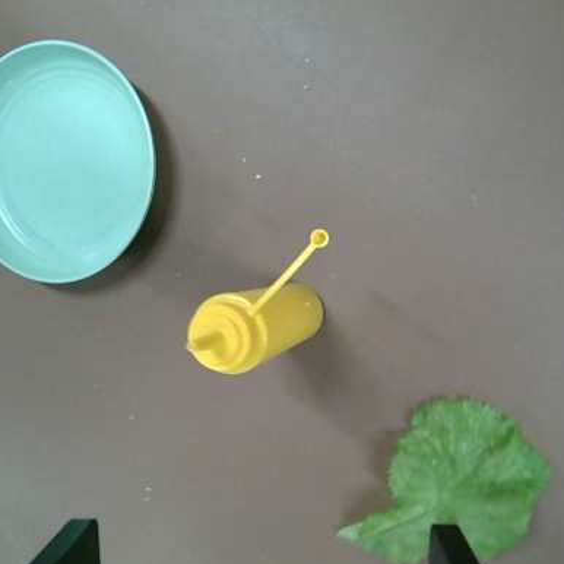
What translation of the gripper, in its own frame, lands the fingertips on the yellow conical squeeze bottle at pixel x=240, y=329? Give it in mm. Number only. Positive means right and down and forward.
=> [-25, -41, 157]
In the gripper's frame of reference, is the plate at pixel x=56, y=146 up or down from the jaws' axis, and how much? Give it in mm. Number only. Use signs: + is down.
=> -180
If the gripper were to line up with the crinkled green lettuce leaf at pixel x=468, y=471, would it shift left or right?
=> right
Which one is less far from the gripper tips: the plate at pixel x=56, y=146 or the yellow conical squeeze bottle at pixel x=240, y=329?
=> yellow conical squeeze bottle
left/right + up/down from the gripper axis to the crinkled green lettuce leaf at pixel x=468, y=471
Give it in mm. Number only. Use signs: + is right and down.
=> [136, 80]
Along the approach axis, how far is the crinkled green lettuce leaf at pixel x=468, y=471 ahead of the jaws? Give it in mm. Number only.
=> 258
